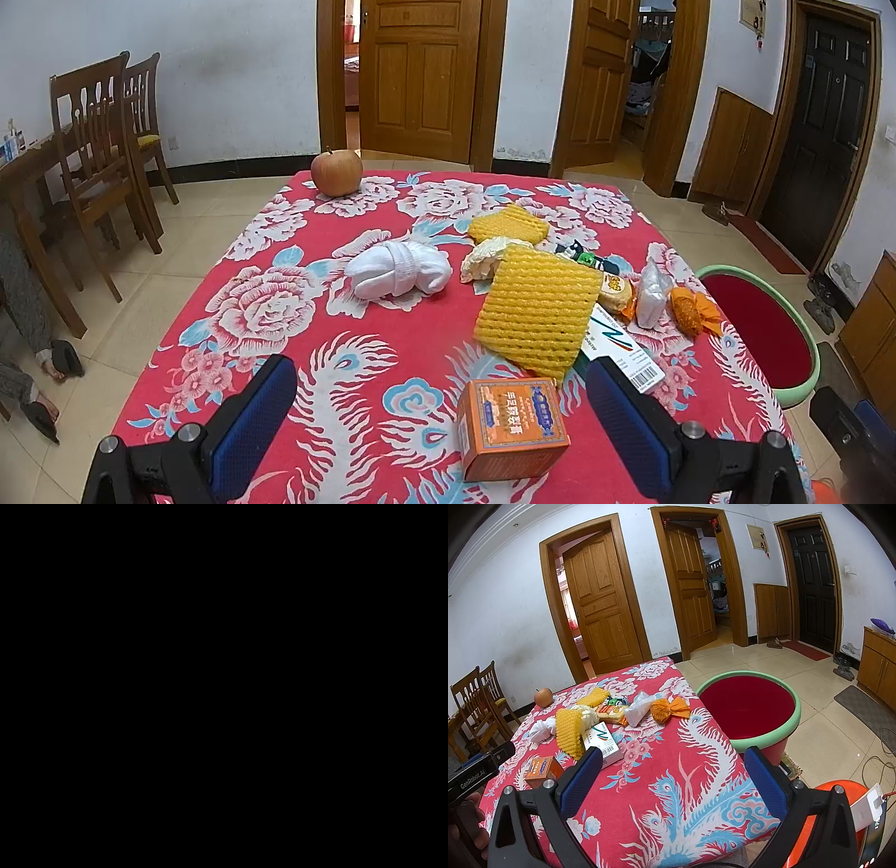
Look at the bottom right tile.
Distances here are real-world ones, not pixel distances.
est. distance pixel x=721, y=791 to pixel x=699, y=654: 7.2 feet.
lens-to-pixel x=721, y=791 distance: 0.5 feet.
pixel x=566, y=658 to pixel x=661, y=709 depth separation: 4.6 feet.
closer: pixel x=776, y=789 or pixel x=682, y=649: Pixel x=776, y=789.
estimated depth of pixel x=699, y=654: 7.3 feet.
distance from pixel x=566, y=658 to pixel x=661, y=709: 6.2 feet.
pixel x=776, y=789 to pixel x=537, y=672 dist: 7.7 feet.
